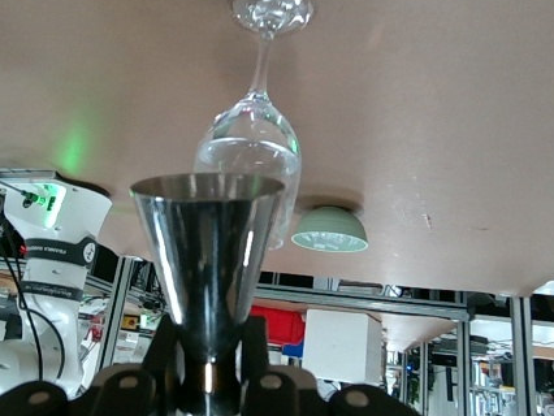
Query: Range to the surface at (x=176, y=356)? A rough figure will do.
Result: Roughly 6 inches.
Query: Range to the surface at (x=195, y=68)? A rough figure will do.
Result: Roughly 20 inches.
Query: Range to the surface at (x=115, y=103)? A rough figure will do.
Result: Roughly 23 inches.
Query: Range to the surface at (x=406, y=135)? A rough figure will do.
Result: Roughly 24 inches.
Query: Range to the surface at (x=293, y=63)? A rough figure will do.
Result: Roughly 19 inches.
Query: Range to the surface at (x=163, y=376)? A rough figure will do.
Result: Roughly 5 inches.
